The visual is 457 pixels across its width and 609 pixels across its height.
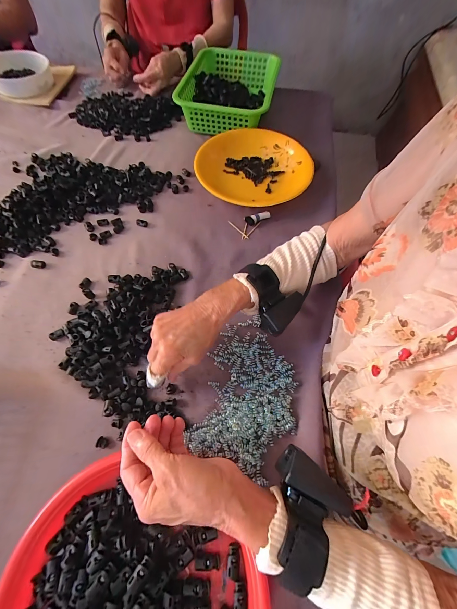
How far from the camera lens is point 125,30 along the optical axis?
81.1 centimetres

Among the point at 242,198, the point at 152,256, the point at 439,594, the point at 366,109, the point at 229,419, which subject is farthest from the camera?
the point at 366,109

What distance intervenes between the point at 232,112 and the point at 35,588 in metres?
0.803

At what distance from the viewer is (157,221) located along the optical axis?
0.499 m

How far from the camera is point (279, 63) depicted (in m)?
0.659

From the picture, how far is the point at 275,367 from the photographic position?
0.364 metres

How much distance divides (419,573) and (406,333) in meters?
0.192

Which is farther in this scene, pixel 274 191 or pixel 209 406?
pixel 274 191

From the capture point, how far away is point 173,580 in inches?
10.01

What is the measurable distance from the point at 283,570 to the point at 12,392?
0.384 metres

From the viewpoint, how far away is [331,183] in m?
0.562

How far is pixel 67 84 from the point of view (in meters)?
0.711

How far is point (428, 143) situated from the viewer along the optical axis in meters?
0.212

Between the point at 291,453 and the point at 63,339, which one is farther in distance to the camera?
the point at 63,339

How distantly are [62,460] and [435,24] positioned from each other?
212.0cm

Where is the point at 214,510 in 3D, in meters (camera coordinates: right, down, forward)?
(-0.011, 0.167, 0.201)

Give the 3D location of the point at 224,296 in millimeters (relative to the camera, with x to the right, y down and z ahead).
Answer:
(-5, -10, 316)

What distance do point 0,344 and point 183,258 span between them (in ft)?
1.016

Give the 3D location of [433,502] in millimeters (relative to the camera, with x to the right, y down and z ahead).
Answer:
(154, 148, 187)

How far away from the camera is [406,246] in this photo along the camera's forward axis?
234mm

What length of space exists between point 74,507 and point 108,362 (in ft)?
0.541

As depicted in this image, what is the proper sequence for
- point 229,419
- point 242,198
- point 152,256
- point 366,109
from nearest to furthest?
1. point 229,419
2. point 152,256
3. point 242,198
4. point 366,109

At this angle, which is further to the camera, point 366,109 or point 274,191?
point 366,109
